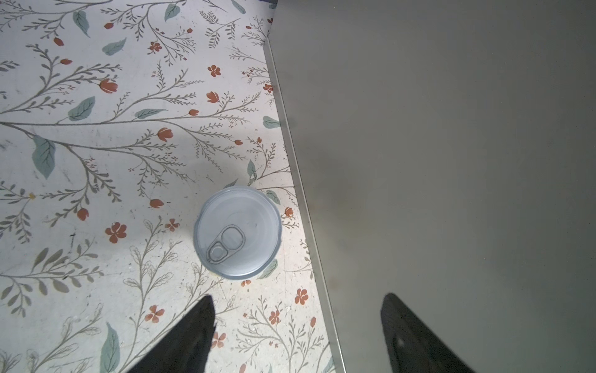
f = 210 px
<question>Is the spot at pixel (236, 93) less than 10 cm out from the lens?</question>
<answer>No.</answer>
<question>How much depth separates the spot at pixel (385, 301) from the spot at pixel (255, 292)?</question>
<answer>13.4 cm.</answer>
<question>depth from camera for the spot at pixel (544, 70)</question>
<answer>7.8 cm.</answer>
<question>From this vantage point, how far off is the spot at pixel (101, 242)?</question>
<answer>19.0 cm.</answer>
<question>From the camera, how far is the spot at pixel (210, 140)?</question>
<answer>25.4 cm.</answer>
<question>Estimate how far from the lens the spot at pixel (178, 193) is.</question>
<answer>22.6 cm.</answer>
